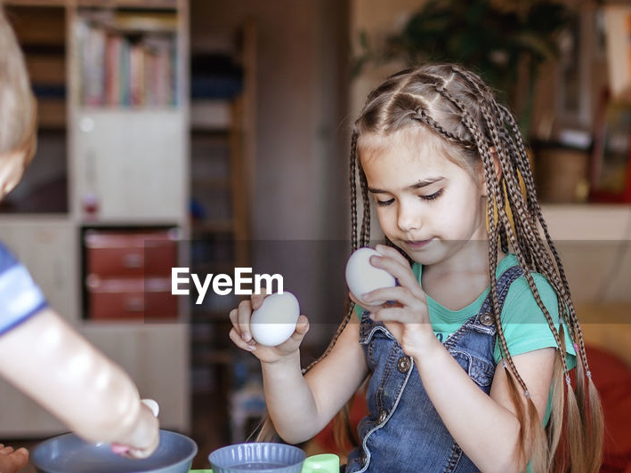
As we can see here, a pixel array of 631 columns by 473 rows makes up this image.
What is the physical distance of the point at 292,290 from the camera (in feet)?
3.27

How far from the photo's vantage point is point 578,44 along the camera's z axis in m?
3.33

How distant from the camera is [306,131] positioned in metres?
5.07

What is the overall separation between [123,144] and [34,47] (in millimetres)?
748

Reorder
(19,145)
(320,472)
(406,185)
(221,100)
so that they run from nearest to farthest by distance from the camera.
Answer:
1. (19,145)
2. (320,472)
3. (406,185)
4. (221,100)

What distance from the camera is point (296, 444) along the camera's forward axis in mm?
1175

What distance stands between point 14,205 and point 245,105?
1.09 meters

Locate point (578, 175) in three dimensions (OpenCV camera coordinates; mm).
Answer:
(903, -209, 3214)

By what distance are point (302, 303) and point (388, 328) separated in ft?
0.33

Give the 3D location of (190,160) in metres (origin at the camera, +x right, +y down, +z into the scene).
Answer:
(-0.65, -0.39, 4.84)

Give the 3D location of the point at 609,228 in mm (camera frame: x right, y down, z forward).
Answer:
(872, -22, 2768)

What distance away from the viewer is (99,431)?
0.61 meters

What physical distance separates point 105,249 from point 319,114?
206cm

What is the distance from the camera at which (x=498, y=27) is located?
3.15 m

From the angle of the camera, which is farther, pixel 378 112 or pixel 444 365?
pixel 378 112

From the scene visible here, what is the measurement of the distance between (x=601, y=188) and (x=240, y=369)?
1404 mm

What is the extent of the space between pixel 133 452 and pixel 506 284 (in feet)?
1.93

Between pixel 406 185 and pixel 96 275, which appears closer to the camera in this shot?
pixel 406 185

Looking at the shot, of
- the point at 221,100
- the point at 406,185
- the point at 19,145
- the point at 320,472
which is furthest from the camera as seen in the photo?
the point at 221,100

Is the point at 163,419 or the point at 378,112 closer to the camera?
the point at 378,112

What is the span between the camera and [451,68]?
1160 millimetres

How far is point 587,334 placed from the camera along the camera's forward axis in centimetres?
254

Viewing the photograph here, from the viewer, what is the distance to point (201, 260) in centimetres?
419
